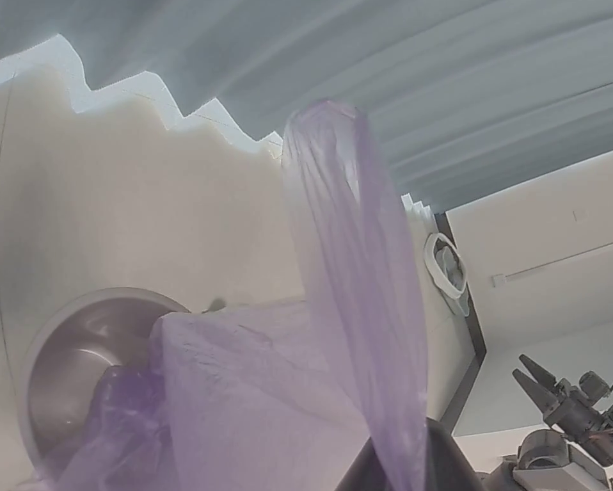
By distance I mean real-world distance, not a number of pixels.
The distance of the spot at (480, 242) from the spot at (103, 249) is about 201.0 centimetres.
The distance of the spot at (103, 239) from the spot at (592, 142) is about 190.7 centimetres.
The distance of the spot at (333, 54) from the spot at (210, 112) is about 32.5 centimetres.
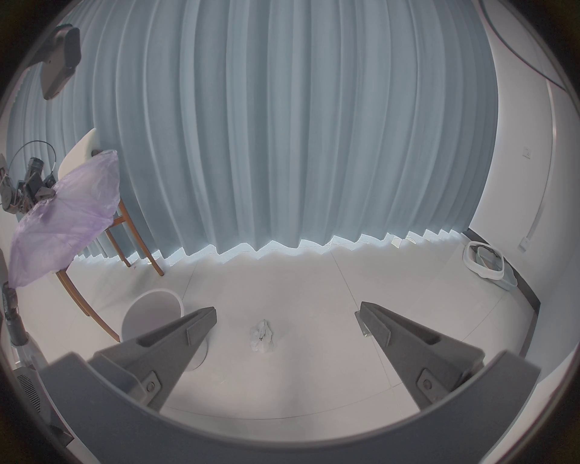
The distance of the spot at (383, 105) from the spot at (219, 256) is about 110.6 centimetres.
The distance of the spot at (283, 275) from the spot at (201, 156) is about 63.9 centimetres.
The distance of the spot at (217, 340) from the spot at (384, 130) is about 109.5 centimetres.
